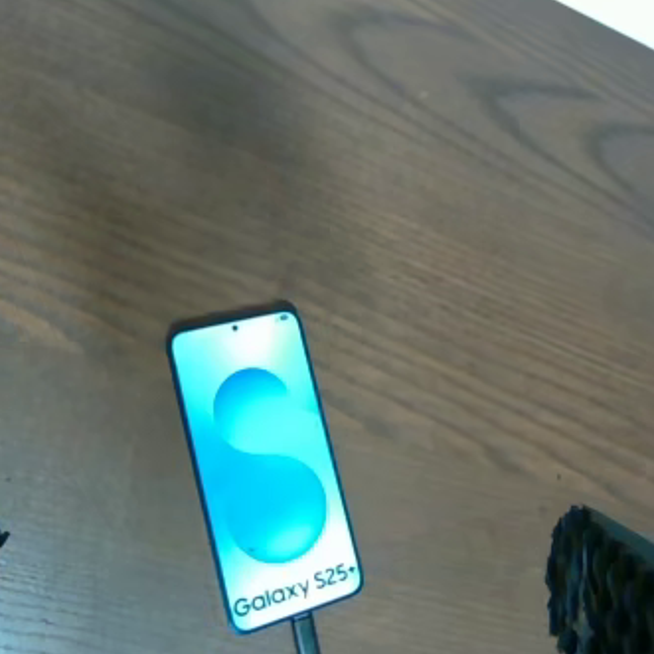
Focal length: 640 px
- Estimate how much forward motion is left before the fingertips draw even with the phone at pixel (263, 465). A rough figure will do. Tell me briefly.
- About 20cm along the axis.
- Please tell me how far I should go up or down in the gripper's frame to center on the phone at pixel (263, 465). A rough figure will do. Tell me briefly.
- Move 14cm down.
